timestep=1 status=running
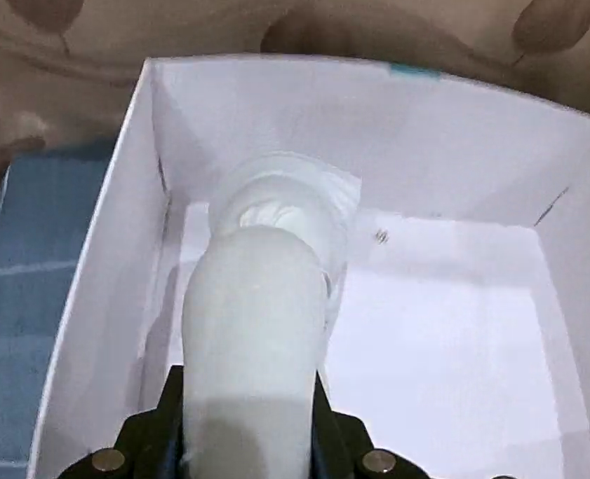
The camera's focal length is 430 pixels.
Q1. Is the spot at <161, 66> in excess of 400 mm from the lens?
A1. no

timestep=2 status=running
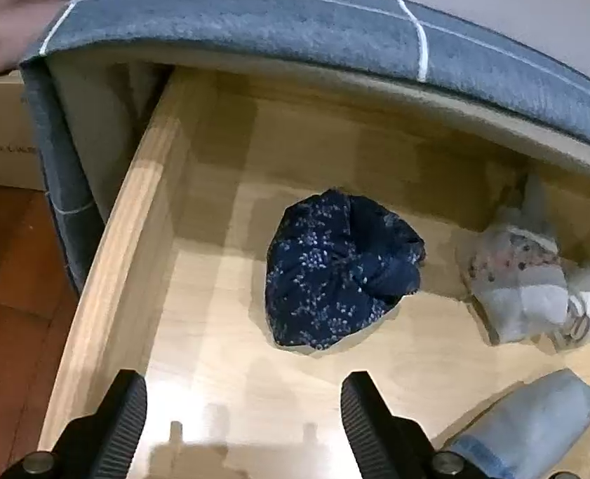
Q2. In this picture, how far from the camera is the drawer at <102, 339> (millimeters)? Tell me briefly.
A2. Close to 144 mm.

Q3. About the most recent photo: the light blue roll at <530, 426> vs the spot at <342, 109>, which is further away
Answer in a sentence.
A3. I'd go with the spot at <342, 109>.

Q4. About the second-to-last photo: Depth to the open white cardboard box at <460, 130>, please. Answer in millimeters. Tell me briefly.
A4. Roughly 240 mm.

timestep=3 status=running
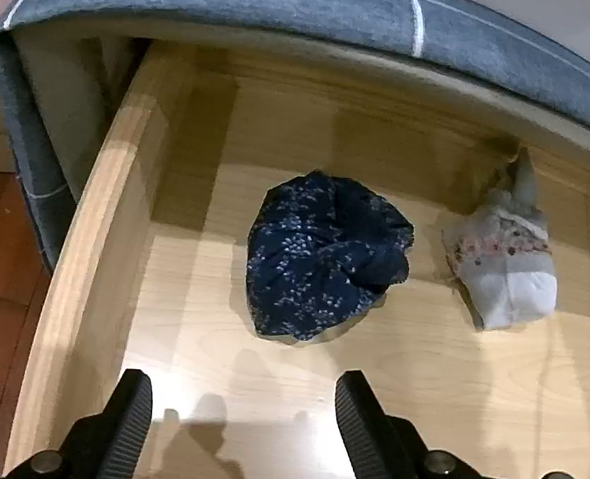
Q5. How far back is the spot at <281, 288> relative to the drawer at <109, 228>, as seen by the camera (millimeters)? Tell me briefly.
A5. Approximately 44 mm.

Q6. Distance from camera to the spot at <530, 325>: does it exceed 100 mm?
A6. yes

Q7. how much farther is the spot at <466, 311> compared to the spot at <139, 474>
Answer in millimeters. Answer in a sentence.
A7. My estimate is 78 mm.

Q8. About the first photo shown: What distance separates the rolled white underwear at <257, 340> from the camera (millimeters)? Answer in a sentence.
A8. It's about 93 mm away.

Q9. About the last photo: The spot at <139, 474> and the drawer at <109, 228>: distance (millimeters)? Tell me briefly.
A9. Approximately 122 mm.

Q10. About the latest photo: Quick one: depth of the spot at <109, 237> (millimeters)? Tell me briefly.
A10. Maybe 155 mm.

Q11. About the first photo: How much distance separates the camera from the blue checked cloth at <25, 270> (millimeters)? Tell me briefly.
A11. Roughly 244 mm from the viewpoint.

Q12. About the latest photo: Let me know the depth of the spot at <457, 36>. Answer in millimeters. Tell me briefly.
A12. Looks like 125 mm.

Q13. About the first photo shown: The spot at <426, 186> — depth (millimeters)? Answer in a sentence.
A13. The spot at <426, 186> sits about 277 mm away.

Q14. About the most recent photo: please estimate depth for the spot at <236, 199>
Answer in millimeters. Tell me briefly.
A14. 251 mm or so.

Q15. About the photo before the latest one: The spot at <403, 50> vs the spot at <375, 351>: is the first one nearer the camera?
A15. yes

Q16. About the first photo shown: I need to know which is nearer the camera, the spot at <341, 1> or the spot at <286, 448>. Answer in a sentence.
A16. That's the spot at <286, 448>.

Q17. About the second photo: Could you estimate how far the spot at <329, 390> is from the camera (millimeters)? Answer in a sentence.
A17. Its depth is about 225 mm.

